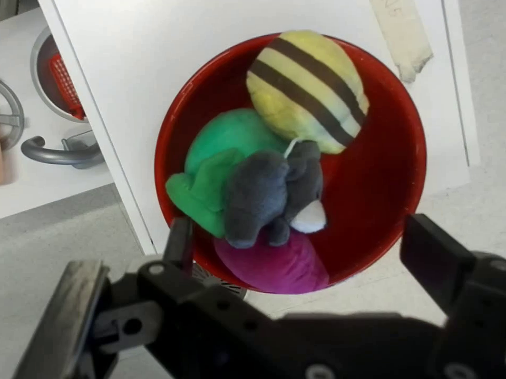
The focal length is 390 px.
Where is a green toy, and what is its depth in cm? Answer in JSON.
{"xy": [230, 137], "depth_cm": 22.1}
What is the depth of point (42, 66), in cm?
65.1
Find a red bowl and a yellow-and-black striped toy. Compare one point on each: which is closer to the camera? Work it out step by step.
Red bowl: at (375, 189), depth: about 25.4 cm
Yellow-and-black striped toy: at (308, 90), depth: about 17.2 cm
Depths: 17.2 < 25.4
Closer: yellow-and-black striped toy
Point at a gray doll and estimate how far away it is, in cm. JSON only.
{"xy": [256, 194], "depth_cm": 18.9}
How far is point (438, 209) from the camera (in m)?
1.128
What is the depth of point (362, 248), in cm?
24.9
